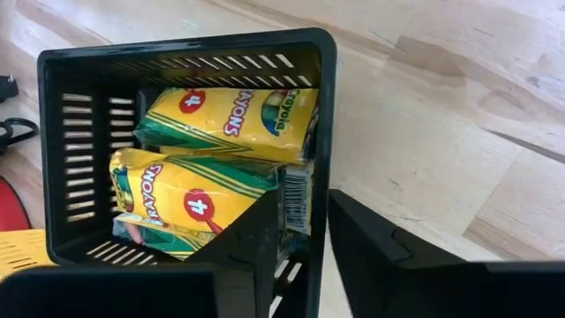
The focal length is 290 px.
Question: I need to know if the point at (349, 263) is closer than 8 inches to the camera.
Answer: yes

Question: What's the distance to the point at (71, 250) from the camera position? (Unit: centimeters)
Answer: 15.4

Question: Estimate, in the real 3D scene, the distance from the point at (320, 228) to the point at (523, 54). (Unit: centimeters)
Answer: 10.6

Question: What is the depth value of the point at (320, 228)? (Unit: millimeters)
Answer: 95

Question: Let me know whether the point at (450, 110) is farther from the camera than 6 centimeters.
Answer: yes

